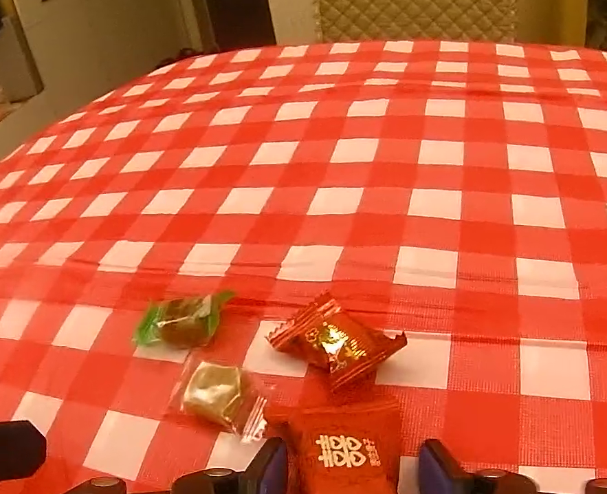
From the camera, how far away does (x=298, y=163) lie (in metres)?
0.325

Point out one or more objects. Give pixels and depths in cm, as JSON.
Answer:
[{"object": "red candy packet", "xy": [349, 474], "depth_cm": 12.1}, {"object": "tabletop", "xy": [422, 161], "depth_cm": 30.2}]

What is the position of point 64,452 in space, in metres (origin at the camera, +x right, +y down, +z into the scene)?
(-0.103, 0.082, 0.187)

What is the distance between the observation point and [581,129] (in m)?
0.309

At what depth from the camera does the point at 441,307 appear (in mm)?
209

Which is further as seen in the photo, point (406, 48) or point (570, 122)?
point (406, 48)

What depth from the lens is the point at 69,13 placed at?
2054 mm

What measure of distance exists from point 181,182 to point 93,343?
13.8 cm

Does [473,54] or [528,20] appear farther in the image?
[528,20]

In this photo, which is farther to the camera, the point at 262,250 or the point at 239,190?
the point at 239,190

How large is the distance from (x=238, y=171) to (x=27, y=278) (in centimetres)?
15.1

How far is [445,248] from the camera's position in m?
0.237

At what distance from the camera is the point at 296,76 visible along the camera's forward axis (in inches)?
18.15

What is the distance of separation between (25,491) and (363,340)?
0.155 metres

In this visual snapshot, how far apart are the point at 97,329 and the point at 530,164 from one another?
257mm

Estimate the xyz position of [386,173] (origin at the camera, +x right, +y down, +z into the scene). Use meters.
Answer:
(0.048, -0.044, 0.298)

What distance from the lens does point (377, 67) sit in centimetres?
44.2

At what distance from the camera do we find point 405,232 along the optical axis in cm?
25.1
